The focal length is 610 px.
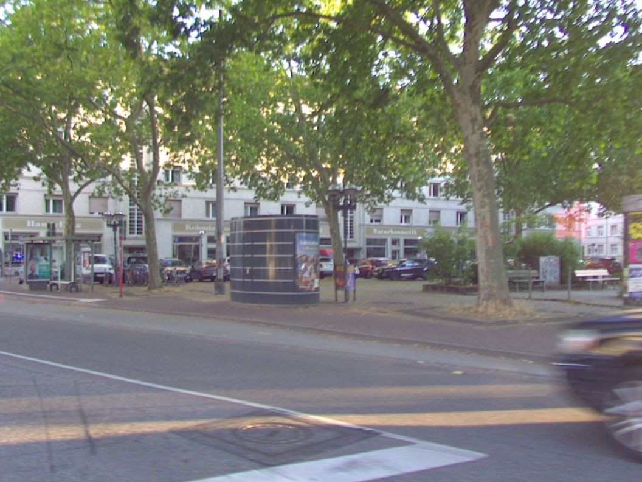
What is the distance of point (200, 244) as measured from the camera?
54673 millimetres

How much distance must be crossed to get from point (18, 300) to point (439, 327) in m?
18.8

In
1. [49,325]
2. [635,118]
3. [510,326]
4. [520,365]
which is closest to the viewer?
[520,365]

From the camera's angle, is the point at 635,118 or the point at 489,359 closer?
the point at 489,359

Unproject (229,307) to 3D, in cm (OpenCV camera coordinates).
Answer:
(-296, 208, 1943)

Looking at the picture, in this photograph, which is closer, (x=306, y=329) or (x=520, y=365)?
(x=520, y=365)

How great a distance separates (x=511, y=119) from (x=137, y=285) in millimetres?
20492

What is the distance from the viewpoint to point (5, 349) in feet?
36.3

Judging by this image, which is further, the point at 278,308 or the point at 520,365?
the point at 278,308

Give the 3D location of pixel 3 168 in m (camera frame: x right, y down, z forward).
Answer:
(-16.99, -3.75, 31.34)

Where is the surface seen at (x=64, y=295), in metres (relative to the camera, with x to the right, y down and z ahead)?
(-11.43, 2.37, 26.14)

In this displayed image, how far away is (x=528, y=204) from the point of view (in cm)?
4022

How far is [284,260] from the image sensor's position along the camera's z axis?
1818 cm

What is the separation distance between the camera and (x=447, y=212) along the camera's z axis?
68.8 metres

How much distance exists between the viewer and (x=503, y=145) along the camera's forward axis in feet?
81.3

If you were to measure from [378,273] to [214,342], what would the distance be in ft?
92.5

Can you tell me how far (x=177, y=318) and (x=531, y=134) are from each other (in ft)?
46.8

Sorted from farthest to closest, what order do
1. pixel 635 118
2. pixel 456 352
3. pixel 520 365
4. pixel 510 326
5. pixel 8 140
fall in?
pixel 8 140
pixel 635 118
pixel 510 326
pixel 456 352
pixel 520 365

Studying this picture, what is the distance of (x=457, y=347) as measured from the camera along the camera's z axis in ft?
37.0

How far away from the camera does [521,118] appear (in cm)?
2196

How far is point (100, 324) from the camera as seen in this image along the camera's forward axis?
1618 centimetres

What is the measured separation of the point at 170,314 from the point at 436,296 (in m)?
10.0

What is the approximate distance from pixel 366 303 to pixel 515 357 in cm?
1003
